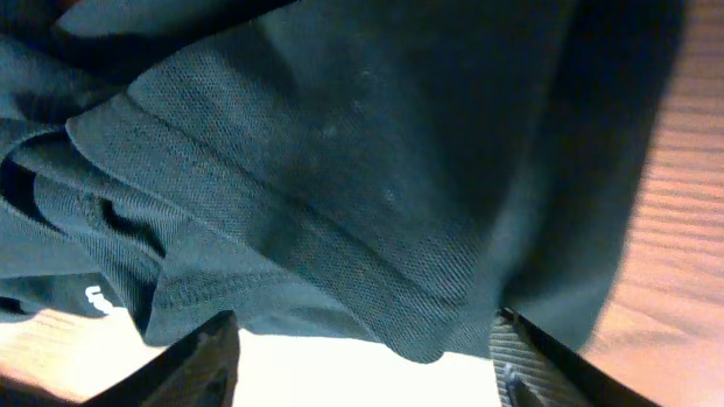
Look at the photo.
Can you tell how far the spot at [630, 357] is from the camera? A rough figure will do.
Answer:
0.16 m
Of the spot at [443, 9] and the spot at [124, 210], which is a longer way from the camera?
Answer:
the spot at [124, 210]
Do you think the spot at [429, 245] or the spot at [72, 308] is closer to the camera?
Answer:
the spot at [429, 245]
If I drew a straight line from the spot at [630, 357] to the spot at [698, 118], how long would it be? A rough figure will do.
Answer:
0.10 m
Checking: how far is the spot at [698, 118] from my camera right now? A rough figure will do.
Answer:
0.11 m
